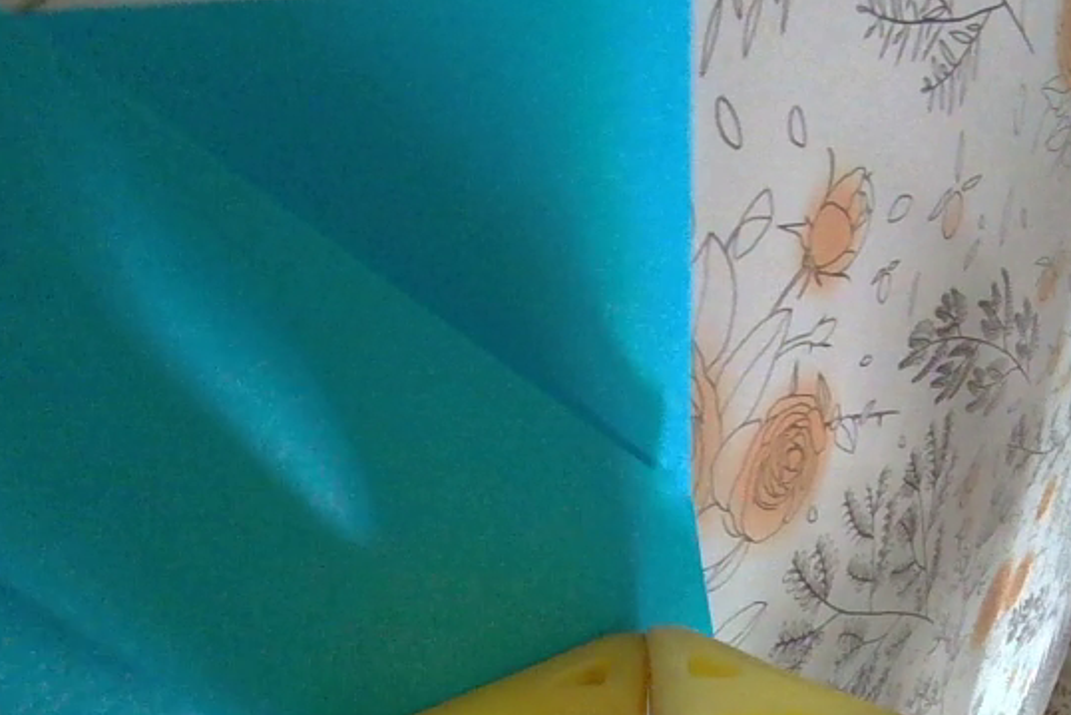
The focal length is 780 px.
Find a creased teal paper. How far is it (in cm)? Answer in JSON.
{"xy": [271, 486], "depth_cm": 5.8}
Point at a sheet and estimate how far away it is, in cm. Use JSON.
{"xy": [978, 118], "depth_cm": 14.9}
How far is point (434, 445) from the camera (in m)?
0.068
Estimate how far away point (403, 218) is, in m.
0.060
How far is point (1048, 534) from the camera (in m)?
0.355
